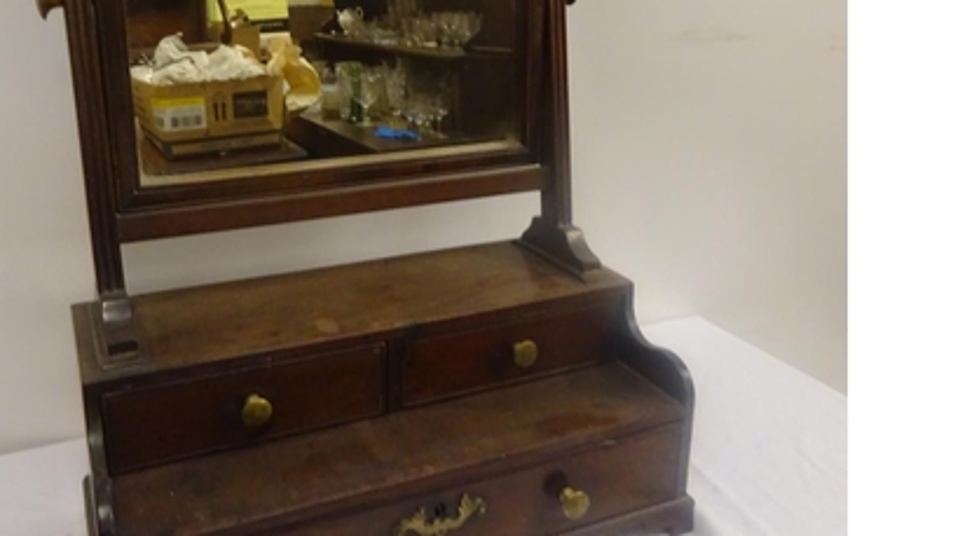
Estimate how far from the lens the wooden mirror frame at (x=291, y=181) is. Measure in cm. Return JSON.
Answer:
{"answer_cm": 83.7}
